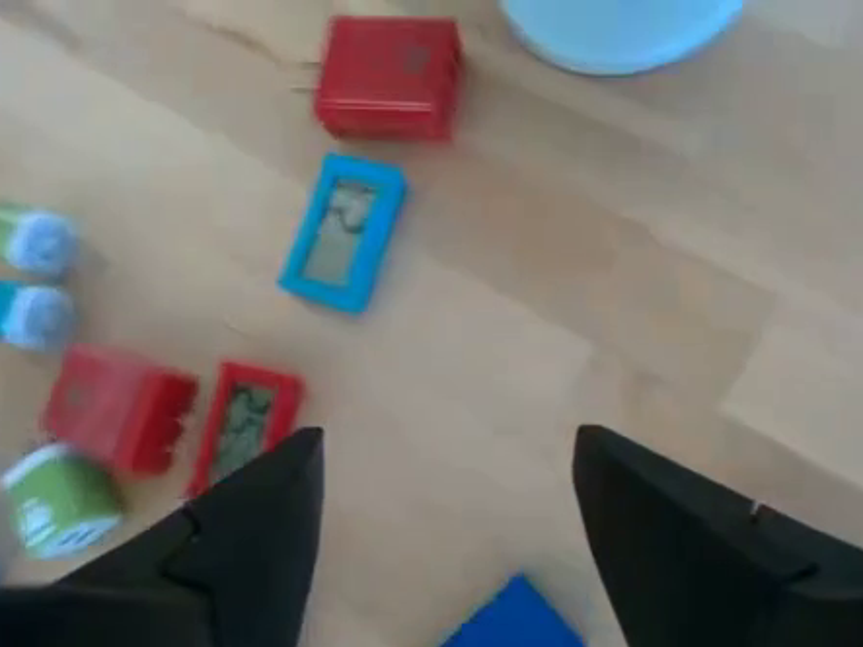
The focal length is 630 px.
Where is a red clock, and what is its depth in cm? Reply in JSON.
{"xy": [388, 86], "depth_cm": 25.8}
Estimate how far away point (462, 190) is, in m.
0.269
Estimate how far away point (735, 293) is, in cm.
23.0
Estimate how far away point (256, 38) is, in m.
0.316
